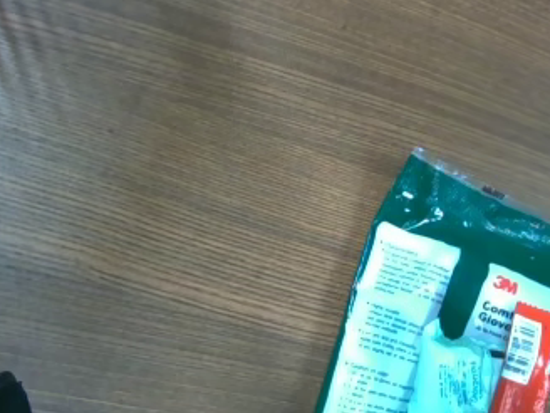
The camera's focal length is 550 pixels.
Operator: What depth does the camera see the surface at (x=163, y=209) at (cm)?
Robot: 29.1 centimetres
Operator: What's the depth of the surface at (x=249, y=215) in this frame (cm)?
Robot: 29.7 centimetres
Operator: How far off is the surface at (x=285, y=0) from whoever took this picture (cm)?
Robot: 30.8 centimetres
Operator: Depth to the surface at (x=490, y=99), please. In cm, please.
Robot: 32.5 centimetres
